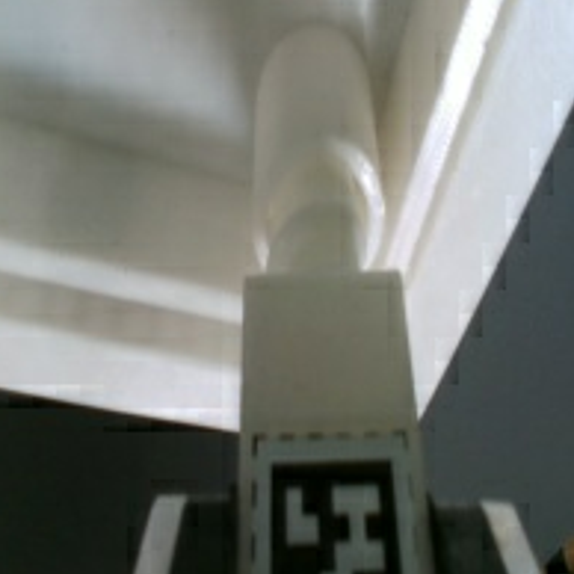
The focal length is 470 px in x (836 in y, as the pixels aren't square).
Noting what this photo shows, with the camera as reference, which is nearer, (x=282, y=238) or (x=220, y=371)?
(x=282, y=238)

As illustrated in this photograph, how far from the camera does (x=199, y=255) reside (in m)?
0.13

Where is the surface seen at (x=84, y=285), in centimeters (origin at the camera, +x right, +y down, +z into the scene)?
(-5.3, 0.0, 12.4)

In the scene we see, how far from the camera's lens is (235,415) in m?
0.15

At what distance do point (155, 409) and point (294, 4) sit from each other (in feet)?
0.26

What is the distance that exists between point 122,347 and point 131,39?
4.8 cm

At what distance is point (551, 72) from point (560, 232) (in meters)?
0.07

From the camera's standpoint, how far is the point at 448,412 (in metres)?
0.20

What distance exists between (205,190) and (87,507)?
0.14m

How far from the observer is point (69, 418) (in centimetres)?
20.1

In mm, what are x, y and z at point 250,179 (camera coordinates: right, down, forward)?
(-11, -19, 143)

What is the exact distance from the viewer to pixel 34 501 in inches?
9.17

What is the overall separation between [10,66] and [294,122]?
0.08 m

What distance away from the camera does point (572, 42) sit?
9.3 cm

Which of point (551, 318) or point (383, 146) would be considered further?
point (551, 318)

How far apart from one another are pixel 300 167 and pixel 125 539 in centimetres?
20.3

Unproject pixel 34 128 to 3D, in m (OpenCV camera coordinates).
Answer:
(-0.071, -0.025, 0.134)

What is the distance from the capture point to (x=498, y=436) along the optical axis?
21.3 centimetres

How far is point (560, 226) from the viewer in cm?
15.7

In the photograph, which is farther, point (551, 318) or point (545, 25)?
point (551, 318)

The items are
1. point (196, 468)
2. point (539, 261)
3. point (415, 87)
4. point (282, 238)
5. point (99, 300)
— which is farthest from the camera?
point (196, 468)

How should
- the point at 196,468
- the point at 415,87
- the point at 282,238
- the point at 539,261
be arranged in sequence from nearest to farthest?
1. the point at 282,238
2. the point at 415,87
3. the point at 539,261
4. the point at 196,468

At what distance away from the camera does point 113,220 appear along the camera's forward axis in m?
0.13
